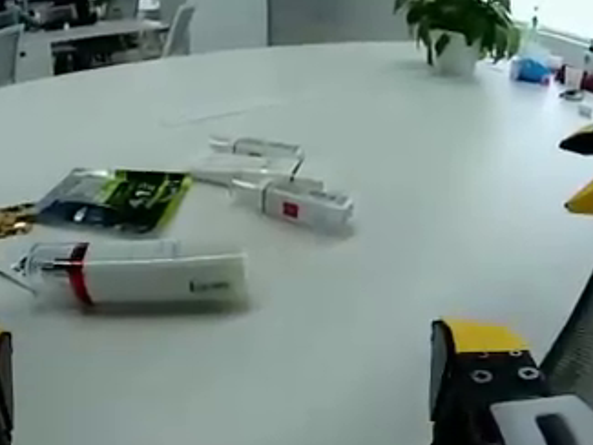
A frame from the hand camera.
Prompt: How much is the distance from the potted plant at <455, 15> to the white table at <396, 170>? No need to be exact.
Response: 69 centimeters.

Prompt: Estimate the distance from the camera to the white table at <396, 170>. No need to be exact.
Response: 48 centimeters.

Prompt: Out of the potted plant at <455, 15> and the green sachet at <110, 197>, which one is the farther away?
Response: The potted plant.

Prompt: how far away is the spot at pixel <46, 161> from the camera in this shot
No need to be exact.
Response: 45 centimeters.

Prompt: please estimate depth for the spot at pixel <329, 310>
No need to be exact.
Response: 28 centimeters.

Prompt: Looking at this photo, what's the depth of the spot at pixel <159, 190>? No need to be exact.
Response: 40 centimeters.

